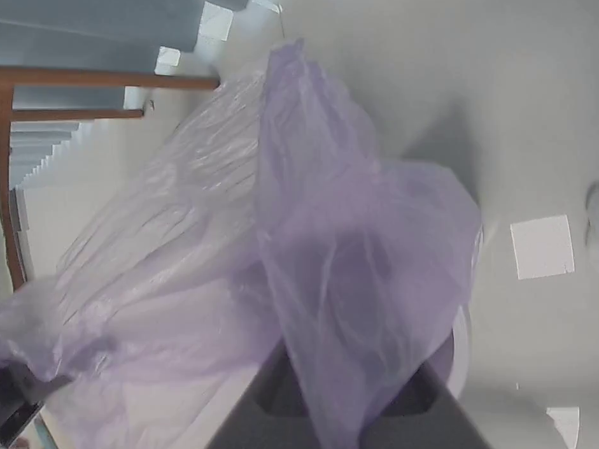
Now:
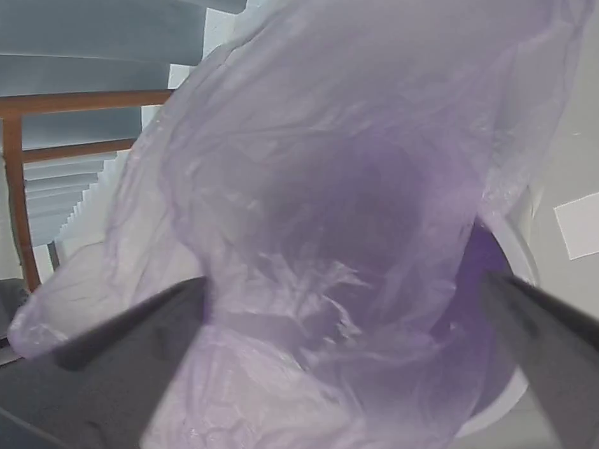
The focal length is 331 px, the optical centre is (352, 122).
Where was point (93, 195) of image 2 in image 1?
[63, 151]
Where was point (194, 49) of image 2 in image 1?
[188, 36]
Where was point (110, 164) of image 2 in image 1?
[85, 127]
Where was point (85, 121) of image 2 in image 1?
[70, 91]
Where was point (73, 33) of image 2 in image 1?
[72, 11]
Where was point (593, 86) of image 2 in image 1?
[558, 148]
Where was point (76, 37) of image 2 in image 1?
[74, 15]
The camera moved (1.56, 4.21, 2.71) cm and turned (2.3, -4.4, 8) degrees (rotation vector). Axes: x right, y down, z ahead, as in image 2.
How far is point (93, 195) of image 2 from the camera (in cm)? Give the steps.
Same point in image 1: (63, 151)
Lens distortion: too large to triangulate
Estimated depth ≈ 117.9 cm
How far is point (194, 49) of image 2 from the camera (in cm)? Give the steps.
Same point in image 1: (188, 36)
Lens distortion: too large to triangulate
Estimated depth ≈ 59.7 cm
